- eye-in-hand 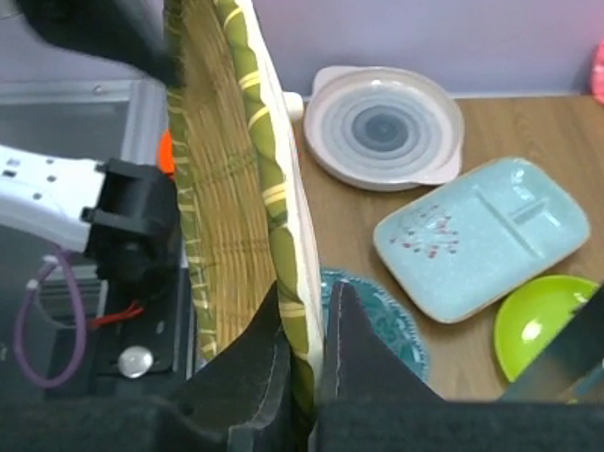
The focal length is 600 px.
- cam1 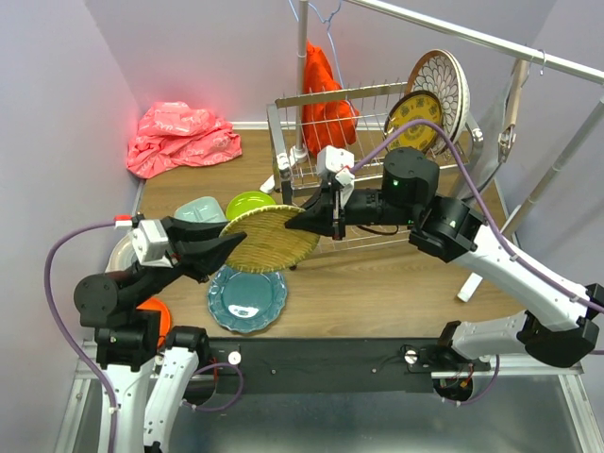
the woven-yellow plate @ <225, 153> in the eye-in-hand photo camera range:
0.195 m
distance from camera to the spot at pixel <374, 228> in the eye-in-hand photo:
0.616 m
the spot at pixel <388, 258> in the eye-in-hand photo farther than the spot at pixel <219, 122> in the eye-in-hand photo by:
0.410 m
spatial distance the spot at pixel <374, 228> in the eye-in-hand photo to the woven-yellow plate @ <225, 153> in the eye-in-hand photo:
0.434 m
